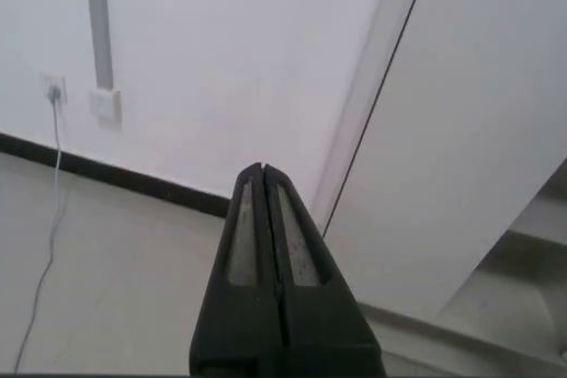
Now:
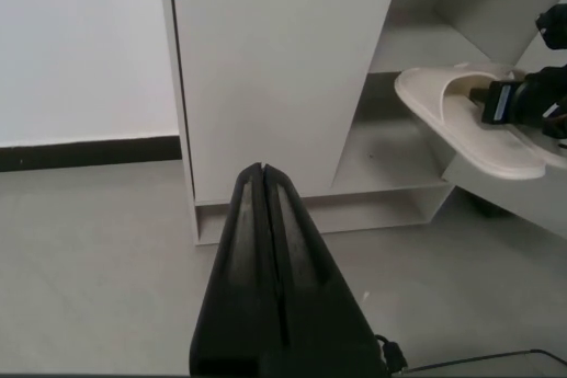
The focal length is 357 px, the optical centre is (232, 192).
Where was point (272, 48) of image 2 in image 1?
[432, 191]
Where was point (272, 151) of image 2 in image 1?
[396, 268]
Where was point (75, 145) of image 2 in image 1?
[218, 196]
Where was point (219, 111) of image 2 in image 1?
[366, 222]
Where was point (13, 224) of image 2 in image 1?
[150, 241]
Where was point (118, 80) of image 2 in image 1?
[276, 161]
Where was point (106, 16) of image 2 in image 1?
[289, 114]
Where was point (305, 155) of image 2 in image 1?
[424, 282]
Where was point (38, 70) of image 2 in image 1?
[220, 135]
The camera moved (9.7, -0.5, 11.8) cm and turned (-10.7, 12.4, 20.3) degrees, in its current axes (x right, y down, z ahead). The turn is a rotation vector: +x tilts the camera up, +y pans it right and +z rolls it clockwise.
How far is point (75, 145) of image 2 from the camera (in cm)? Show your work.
In image 1: (218, 196)
Lens distortion: small
Corrected for the turn = (218, 196) rotated by (10.7, -12.4, -20.3) degrees = (130, 148)
Disparity in x = 130 - 75 = 55 px
Pixels from centre = 130 - 232 = -102 px
Depth = (focal length × move right - pixels from centre × move ahead) / disparity = (357 × 9.7 - (-102) × 11.8) / 55 = (3462.9 - (-1203.6)) / 55 = 4666.5 / 55 = 84.8 cm
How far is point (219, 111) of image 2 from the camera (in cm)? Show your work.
In image 1: (366, 222)
Lens distortion: small
Corrected for the turn = (366, 222) rotated by (10.7, -12.4, -20.3) degrees = (276, 123)
Disparity in x = 276 - 219 = 57 px
Pixels from centre = 276 - 232 = 44 px
Depth = (focal length × move right - pixels from centre × move ahead) / disparity = (357 × 9.7 - 44 × 11.8) / 57 = (3462.9 - 519.2) / 57 = 2943.7 / 57 = 51.6 cm
